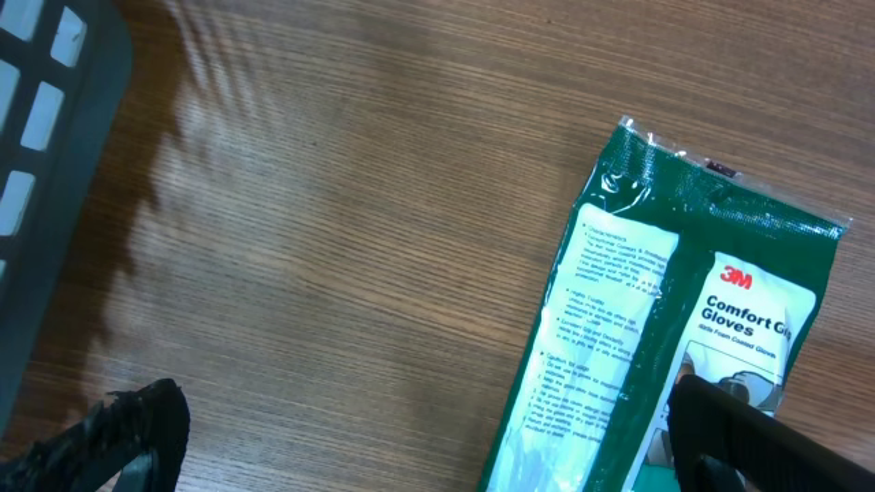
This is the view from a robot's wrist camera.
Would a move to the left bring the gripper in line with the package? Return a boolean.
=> False
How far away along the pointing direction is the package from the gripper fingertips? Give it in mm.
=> 118 millimetres
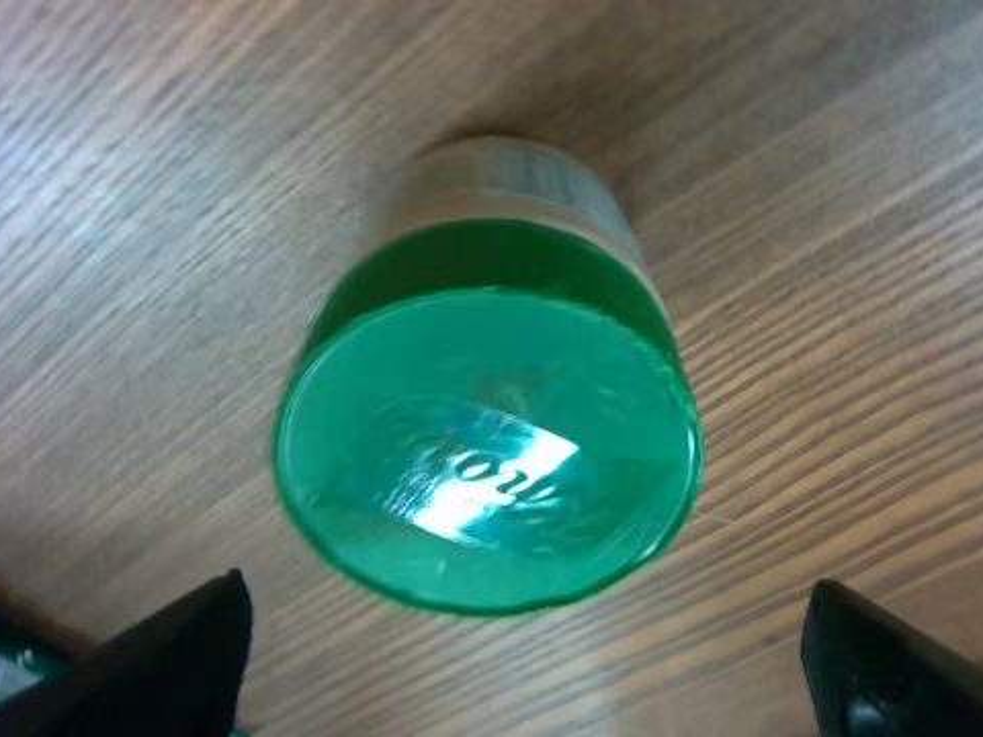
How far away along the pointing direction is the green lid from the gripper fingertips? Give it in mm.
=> 12 millimetres
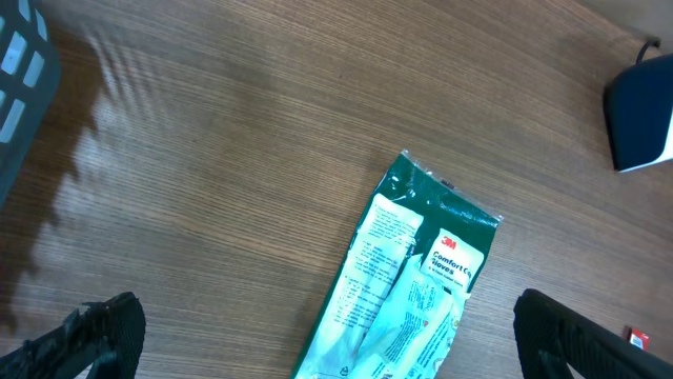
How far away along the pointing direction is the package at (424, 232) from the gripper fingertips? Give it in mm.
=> 194 millimetres
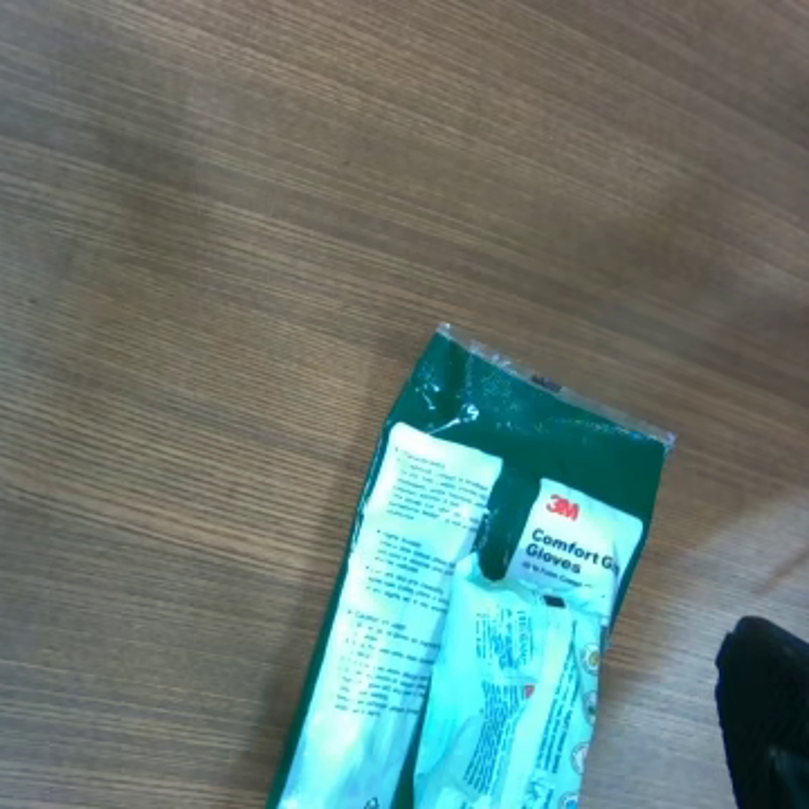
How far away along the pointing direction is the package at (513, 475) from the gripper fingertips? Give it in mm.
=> 200 millimetres
